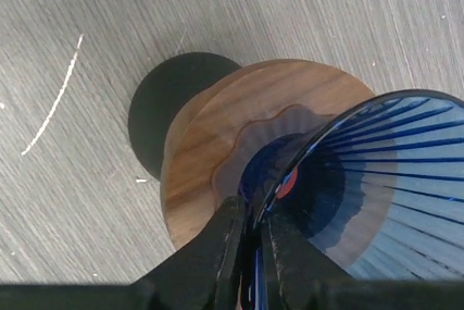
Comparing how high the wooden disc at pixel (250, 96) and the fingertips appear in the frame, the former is higher.
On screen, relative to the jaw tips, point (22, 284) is lower.
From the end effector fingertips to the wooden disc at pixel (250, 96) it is 1.6 inches.
